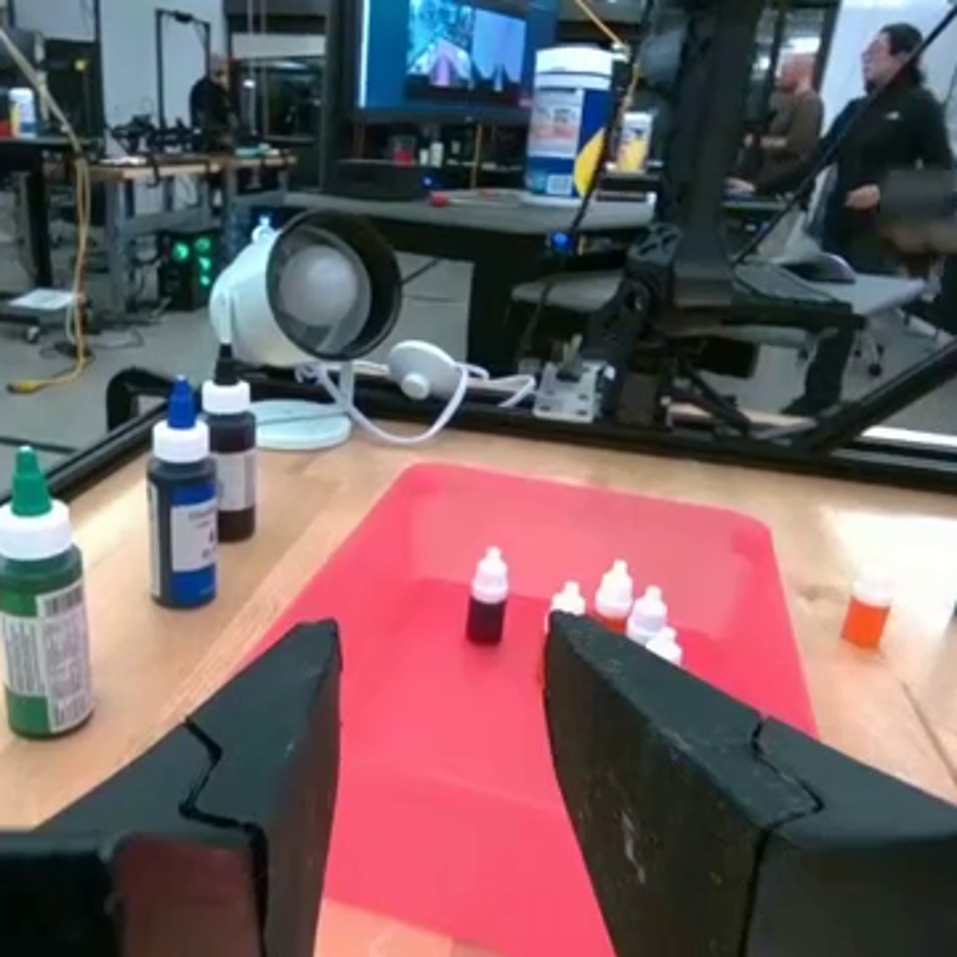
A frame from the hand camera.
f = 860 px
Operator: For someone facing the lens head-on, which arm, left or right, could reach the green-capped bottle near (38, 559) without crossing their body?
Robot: Right
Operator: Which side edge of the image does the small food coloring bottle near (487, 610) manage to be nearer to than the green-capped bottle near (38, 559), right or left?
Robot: Right
